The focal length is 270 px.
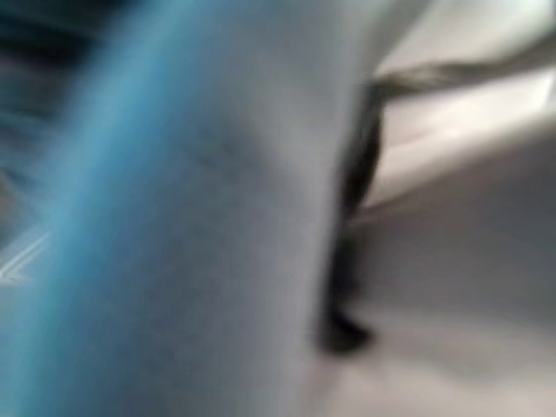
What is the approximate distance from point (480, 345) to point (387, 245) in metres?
0.024

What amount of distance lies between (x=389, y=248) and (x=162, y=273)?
48mm

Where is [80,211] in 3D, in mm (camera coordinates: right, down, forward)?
(-22, -1, 33)

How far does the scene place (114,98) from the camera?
35 millimetres

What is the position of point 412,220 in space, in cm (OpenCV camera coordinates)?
(3.2, -0.1, 6.2)

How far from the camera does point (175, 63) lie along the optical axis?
0.118 feet

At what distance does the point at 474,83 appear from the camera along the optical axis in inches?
2.56

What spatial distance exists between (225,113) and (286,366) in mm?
36

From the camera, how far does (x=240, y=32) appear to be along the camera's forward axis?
1.50 inches

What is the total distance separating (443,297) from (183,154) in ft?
0.180

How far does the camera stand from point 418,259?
5.9 cm

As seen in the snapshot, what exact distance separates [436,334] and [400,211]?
0.085ft

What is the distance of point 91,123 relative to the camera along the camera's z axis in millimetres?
34

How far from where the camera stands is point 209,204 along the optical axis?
0.123ft

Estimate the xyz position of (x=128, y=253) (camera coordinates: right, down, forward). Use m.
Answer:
(-0.017, 0.004, 0.034)

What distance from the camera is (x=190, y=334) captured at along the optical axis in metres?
0.034

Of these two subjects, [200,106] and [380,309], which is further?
[380,309]

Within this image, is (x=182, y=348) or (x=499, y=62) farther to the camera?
(x=499, y=62)

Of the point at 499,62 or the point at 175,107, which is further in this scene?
the point at 499,62

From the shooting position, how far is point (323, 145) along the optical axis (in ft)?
0.150
